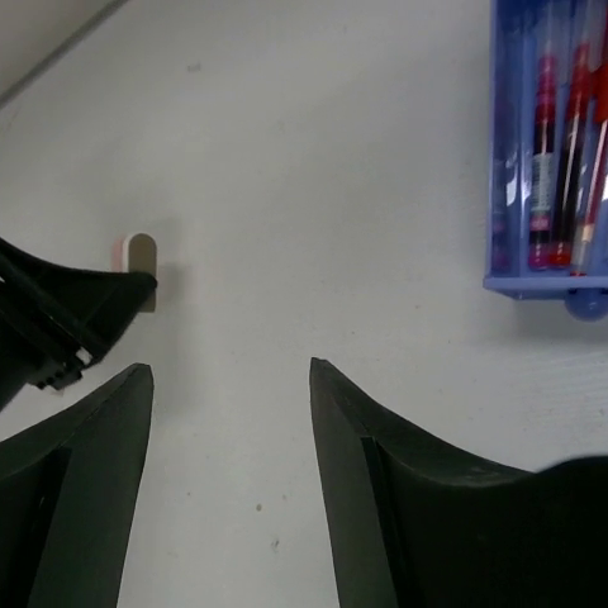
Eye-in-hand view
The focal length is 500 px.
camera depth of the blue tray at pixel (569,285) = 198 mm
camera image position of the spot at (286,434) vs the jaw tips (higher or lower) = lower
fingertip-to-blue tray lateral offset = right 133 mm
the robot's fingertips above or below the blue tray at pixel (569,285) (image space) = below
